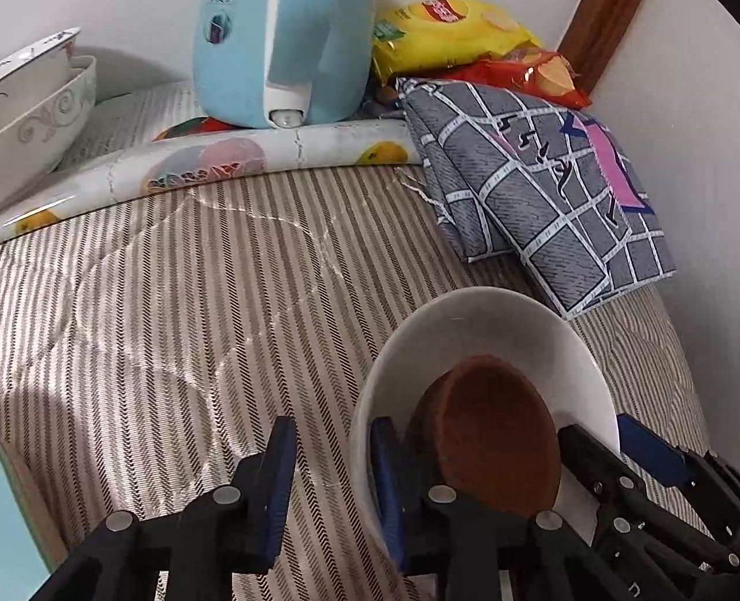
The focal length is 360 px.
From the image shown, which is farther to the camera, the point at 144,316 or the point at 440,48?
the point at 440,48

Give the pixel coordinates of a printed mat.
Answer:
(222, 160)

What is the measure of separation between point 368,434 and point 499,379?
5.8 centimetres

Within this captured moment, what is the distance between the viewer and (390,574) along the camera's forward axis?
12.5 cm

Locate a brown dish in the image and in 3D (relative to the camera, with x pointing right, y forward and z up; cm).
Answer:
(495,439), at (4.9, 12.2, -5.1)

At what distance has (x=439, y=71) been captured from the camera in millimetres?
286

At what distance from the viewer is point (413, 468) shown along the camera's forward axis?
0.084m

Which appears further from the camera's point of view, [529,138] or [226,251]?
[529,138]

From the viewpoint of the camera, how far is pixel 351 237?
0.703ft

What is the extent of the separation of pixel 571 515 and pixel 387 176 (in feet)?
0.780

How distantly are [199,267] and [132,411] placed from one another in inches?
3.35

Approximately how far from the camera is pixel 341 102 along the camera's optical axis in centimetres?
24.4

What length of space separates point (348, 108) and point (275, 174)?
0.288 ft

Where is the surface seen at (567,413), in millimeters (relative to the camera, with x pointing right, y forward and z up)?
(91, 139, -48)

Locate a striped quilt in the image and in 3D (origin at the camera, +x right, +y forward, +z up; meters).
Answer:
(164, 311), at (-0.105, 0.162, -0.004)

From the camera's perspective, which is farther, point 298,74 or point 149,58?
point 149,58

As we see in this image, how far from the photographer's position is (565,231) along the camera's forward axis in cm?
17.9

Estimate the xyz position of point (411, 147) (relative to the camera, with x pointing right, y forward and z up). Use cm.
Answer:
(3.2, 24.1, 11.0)

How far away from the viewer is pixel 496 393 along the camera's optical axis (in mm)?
127

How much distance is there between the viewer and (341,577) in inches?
4.74
